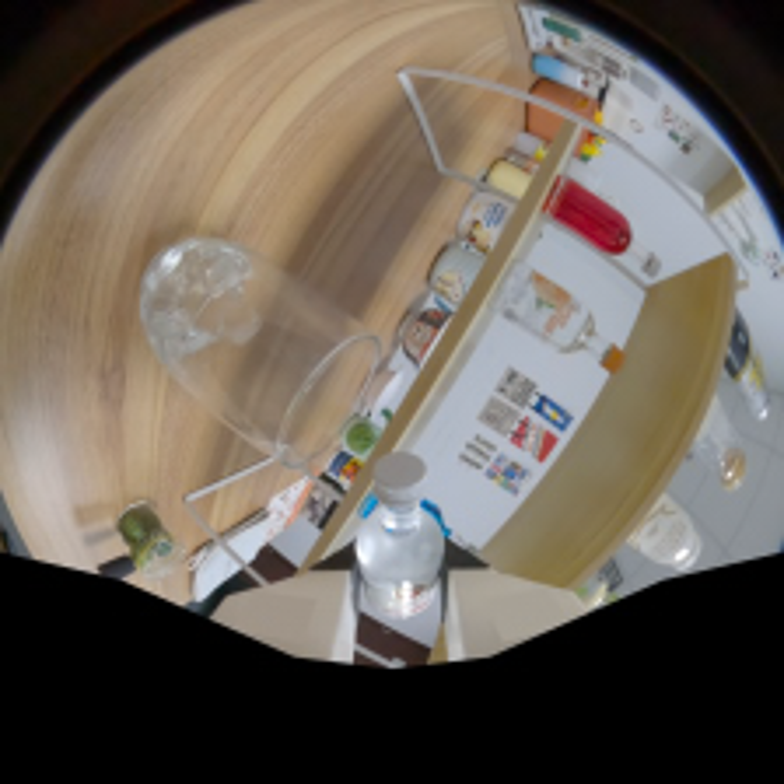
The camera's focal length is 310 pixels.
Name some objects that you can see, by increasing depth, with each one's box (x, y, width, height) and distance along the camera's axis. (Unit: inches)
- clear glass vase: [140, 238, 242, 234], 3.5 in
- food can: [486, 161, 46, 39], 18.2 in
- food can: [458, 192, 56, 60], 18.6 in
- food can: [427, 242, 56, 70], 20.4 in
- green glass jar: [343, 416, 39, 42], 25.9 in

